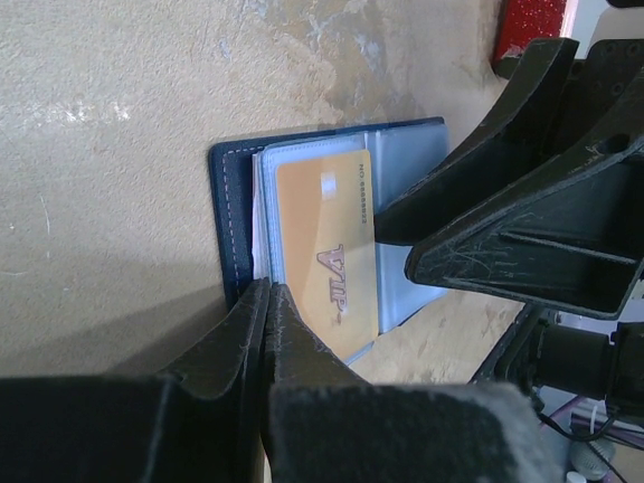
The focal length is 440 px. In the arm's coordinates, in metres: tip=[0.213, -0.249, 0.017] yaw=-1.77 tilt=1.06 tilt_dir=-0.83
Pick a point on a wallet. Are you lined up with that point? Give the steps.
Wallet: at (406, 150)
Spot straight below the gripper: (252, 288)
Error right in the image ≈ 0.086 m
Error up in the image ≈ 0.055 m
Image right, in the arm's axes = (cos(yaw), sin(yaw)) = (cos(-1.77), sin(-1.77)) = (-0.198, -0.980)
Image up, in the arm's axes = (-sin(yaw), cos(yaw)) = (0.980, -0.198)
Move = error right × image right + error up × image up = 0.086 × (-0.198, -0.980) + 0.055 × (0.980, -0.198) = (0.037, -0.095) m
New position = tip + move = (0.213, -0.249) + (0.037, -0.095) = (0.250, -0.344) m
Distance to move = √(0.037² + (-0.095)²) = 0.102 m
Lined up (within 0.02 m)? 0.102 ≥ 0.02, so no
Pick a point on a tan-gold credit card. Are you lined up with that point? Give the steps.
Tan-gold credit card: at (324, 191)
Spot straight below the gripper: (252, 288)
Error right in the image ≈ 0.025 m
Error up in the image ≈ 0.035 m
Image right, in the arm's axes = (cos(yaw), sin(yaw)) = (cos(-1.77), sin(-1.77)) = (-0.198, -0.980)
Image up, in the arm's axes = (-sin(yaw), cos(yaw)) = (0.980, -0.198)
Move = error right × image right + error up × image up = 0.025 × (-0.198, -0.980) + 0.035 × (0.980, -0.198) = (0.029, -0.031) m
New position = tip + move = (0.213, -0.249) + (0.029, -0.031) = (0.242, -0.280) m
Distance to move = √(0.029² + (-0.031)²) = 0.042 m
Lined up (within 0.02 m)? 0.042 ≥ 0.02, so no
